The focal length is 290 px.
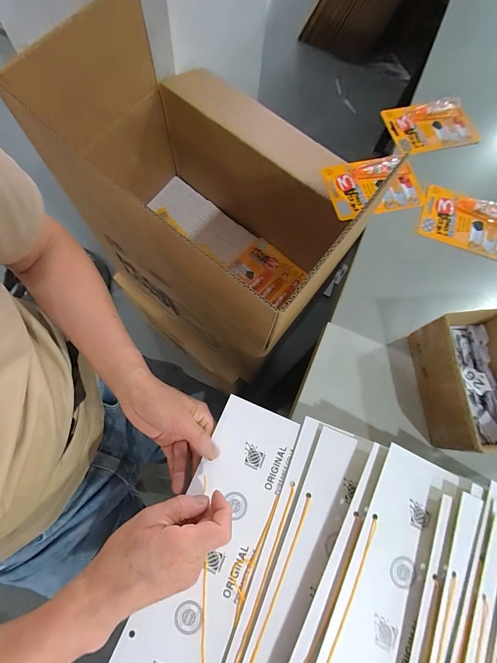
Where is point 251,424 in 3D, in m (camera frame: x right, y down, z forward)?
(0.003, 0.113, 0.331)

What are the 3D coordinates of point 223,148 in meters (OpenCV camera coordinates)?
(-0.052, -0.347, 0.598)

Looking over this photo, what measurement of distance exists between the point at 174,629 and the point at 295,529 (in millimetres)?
152

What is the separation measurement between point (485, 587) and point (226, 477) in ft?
0.877

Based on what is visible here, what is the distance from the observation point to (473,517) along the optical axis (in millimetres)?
281

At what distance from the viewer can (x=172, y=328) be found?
835 mm

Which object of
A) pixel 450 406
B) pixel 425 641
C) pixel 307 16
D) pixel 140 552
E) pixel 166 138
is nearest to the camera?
pixel 140 552

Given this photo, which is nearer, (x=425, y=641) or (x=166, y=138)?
(x=425, y=641)

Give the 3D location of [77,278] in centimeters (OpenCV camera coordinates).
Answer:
(-19.8, -5.8, 33.0)

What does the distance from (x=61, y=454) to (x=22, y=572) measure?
21.3cm

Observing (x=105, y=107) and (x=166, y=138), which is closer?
(x=105, y=107)

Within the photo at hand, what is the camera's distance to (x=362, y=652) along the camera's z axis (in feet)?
0.781

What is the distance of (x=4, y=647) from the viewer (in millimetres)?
180

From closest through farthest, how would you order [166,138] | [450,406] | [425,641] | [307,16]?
[425,641] → [450,406] → [166,138] → [307,16]

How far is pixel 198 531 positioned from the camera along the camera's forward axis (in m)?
0.220

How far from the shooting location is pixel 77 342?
0.333 metres

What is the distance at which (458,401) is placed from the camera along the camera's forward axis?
1.118 feet

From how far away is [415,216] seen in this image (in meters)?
0.497

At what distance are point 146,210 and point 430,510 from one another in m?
0.453

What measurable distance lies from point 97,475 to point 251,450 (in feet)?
0.757

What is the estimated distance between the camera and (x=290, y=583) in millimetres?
270

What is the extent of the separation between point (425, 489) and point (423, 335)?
200 millimetres
